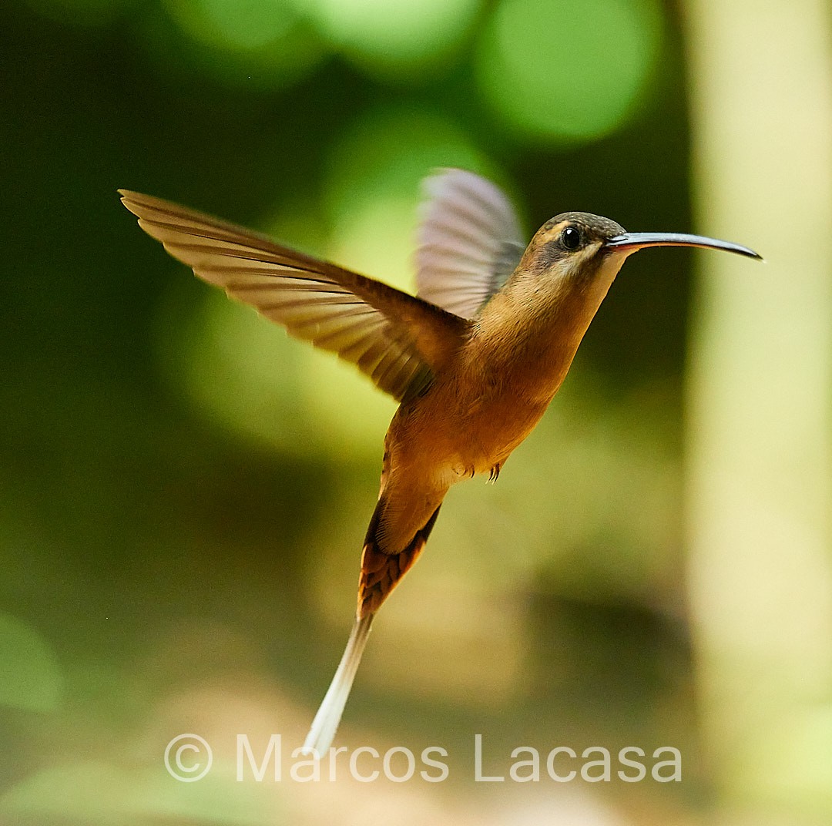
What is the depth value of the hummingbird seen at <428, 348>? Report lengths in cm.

Approximately 24 cm

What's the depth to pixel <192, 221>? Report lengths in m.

Approximately 0.21 m

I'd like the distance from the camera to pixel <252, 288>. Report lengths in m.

Approximately 0.23 m

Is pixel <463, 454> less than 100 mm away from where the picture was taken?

No

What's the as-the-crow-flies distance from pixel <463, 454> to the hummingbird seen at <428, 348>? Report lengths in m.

Approximately 0.02 m

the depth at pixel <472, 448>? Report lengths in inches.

Approximately 9 in

